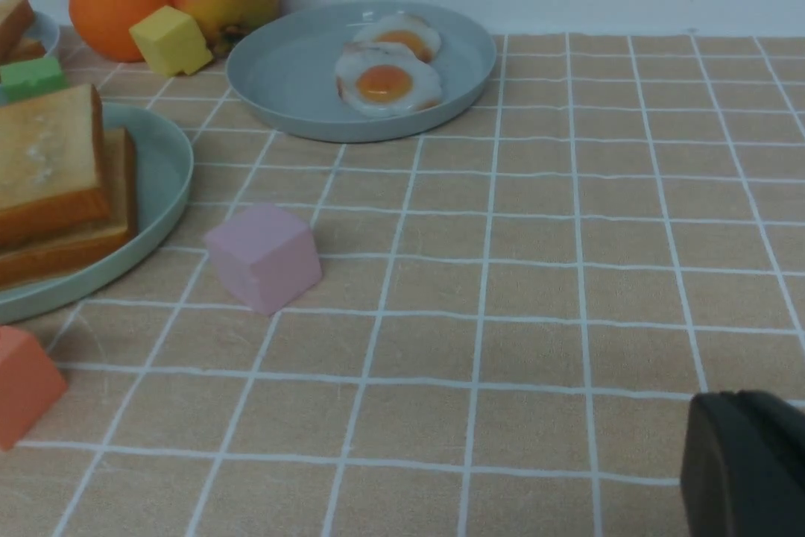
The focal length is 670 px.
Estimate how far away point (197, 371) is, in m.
0.296
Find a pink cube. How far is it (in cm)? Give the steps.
Location: (265, 256)
Opposite edges: (237, 212), (294, 298)
Span in pixels = √((294 - 237)² + (298 - 212)²) = 103 px
Real span ≈ 4.8 cm
Distance = focal length × real span / span in pixels = 670 × 4.8 / 103 = 31.2 cm
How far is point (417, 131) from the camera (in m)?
0.431
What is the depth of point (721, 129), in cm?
43.1
